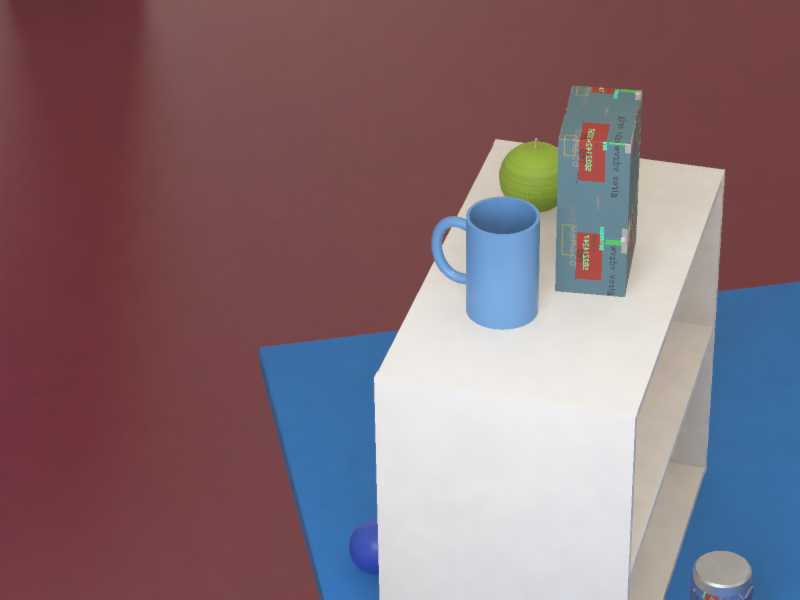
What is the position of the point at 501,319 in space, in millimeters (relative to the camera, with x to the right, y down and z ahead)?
(91, 18, 2375)

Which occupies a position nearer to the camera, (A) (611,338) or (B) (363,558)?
(A) (611,338)

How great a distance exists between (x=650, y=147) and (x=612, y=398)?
2.82 metres

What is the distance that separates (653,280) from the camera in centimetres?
244.4

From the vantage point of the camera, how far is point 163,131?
514.6 cm

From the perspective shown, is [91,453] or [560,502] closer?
[560,502]

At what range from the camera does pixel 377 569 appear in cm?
265.1

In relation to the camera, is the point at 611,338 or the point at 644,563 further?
the point at 644,563

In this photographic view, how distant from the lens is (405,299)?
4646mm

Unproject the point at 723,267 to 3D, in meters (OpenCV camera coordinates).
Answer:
(0.578, -0.058, 4.716)

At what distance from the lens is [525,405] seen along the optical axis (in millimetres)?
2291

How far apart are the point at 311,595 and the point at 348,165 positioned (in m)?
1.26

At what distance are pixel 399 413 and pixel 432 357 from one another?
0.06 m

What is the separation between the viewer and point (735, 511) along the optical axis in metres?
2.75

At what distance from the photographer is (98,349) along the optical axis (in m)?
4.53

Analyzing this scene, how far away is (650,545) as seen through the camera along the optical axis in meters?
2.69

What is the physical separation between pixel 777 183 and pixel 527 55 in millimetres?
680
